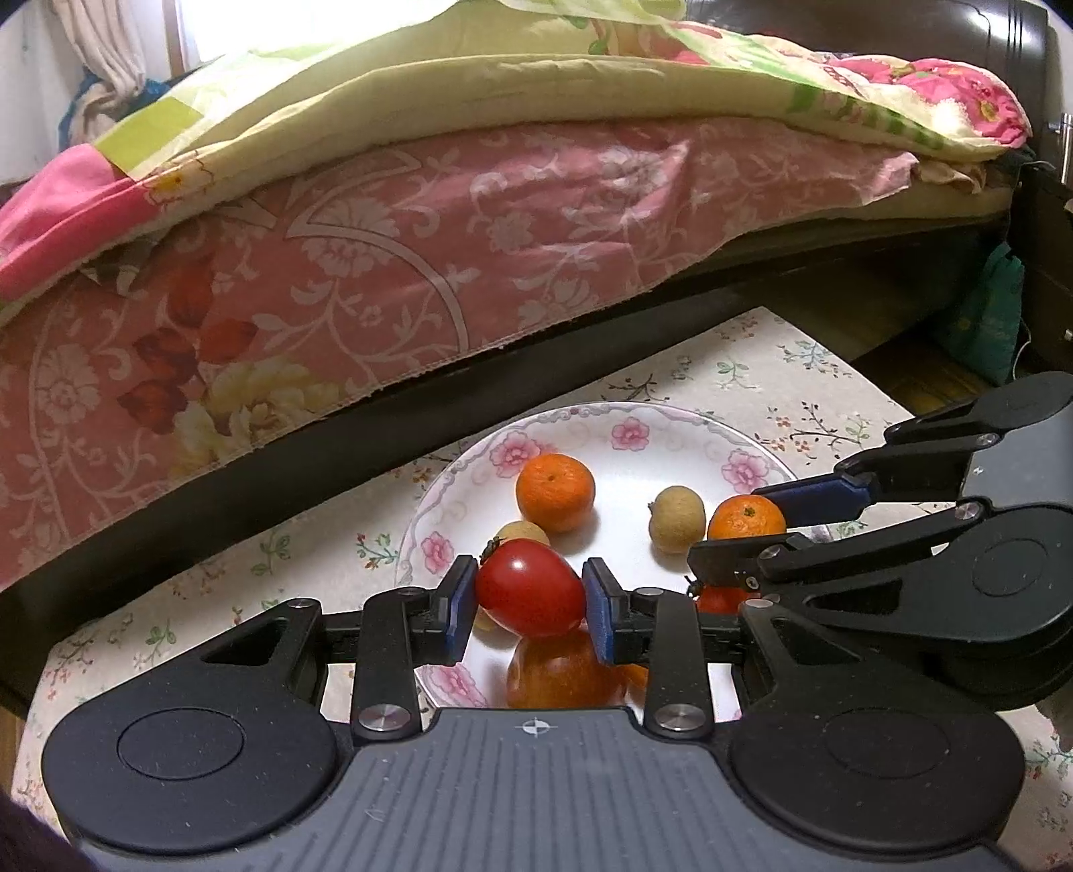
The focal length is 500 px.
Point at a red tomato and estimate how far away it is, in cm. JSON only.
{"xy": [527, 585], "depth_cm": 13.7}
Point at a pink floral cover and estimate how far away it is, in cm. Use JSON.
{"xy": [359, 274], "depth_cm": 21.8}
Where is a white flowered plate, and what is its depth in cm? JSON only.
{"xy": [638, 449], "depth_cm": 25.3}
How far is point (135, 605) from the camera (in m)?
0.21
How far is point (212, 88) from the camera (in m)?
0.17
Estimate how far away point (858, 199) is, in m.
0.34
